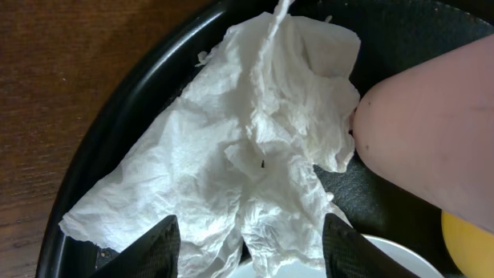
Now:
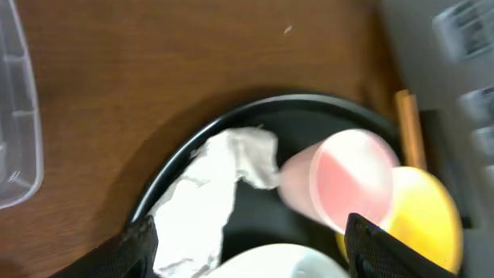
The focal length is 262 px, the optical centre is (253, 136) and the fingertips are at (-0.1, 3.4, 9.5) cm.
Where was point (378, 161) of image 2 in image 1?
out of view
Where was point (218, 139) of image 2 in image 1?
[251, 28]
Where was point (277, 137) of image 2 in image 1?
[360, 40]
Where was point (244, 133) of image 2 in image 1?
[305, 19]
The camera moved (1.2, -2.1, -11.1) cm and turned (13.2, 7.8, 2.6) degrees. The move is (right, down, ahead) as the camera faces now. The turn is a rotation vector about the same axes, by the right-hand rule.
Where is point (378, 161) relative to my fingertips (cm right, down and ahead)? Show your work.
In image 1: out of view, so can't triangulate
Estimated depth ≈ 20.8 cm
Right of the camera = (x - centre x) × depth / focal length = (378 - 253) × 20.8 / 262 = 9.9 cm
Down from the camera = (y - centre y) × depth / focal length = (161 - 136) × 20.8 / 262 = 2.0 cm
From the fingertips = (right, down, depth) - fingertips = (9.9, 2.0, 20.8) - (-0.1, 3.4, 9.5) = (10.0, -1.4, 11.3) cm
Between the fingers? no
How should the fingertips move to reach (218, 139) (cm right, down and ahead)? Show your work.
In image 1: (251, 28)
Lens distortion: small
Corrected for the turn = (251, 28) rotated by (-13.2, -7.8, -2.6) degrees = (213, 94)
Disparity in y = 94 - 139 = -45 px
Pixels from centre = 94 - 136 = -42 px
Depth = (focal length × move down - pixels from centre × move ahead) / disparity = (262 × (-2.1) - (-42) × (-11.1)) / (-45) = (-550.2 - 466.2) / (-45) = -1016.4 / (-45) = 22.6 cm
Right of the camera = (x - centre x) × depth / focal length = (218 - 253) × 22.6 / 262 = -3.0 cm
Down from the camera = (y - centre y) × depth / focal length = (139 - 136) × 22.6 / 262 = 0.3 cm
From the fingertips = (right, down, depth) - fingertips = (-3.0, 0.3, 22.6) - (-0.1, 3.4, 9.5) = (-2.9, -3.1, 13.1) cm
Between the fingers? no
